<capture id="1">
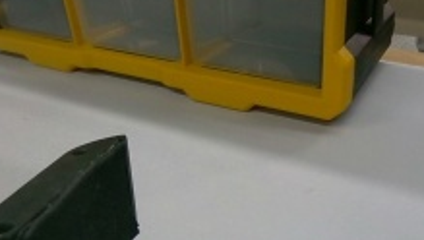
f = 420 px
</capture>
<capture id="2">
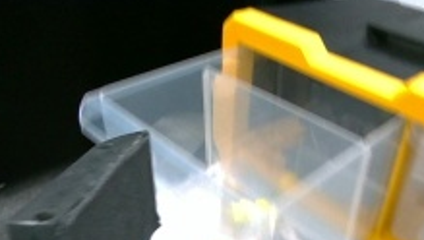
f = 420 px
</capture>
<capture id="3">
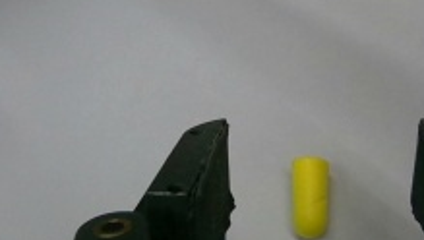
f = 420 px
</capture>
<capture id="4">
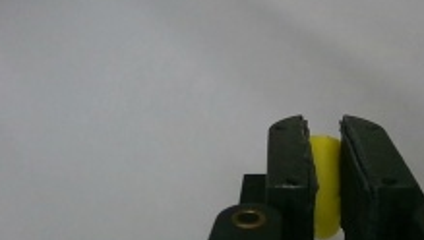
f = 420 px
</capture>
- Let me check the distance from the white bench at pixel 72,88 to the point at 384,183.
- around 0.148m
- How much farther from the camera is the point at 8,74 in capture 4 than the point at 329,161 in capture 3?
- 0.061m
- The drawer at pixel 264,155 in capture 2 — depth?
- around 0.241m
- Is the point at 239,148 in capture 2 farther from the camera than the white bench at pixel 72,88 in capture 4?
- yep
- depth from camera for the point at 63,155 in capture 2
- around 1.485m
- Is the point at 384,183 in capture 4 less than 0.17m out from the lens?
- yep
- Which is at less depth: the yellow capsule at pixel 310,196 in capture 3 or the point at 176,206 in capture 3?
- the point at 176,206 in capture 3
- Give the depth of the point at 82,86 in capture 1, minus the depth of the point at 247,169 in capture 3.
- 0.238m
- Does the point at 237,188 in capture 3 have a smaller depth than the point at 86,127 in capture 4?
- yep
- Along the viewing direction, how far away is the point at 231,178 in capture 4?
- around 0.146m
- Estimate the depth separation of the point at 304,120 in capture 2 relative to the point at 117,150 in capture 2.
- around 0.114m
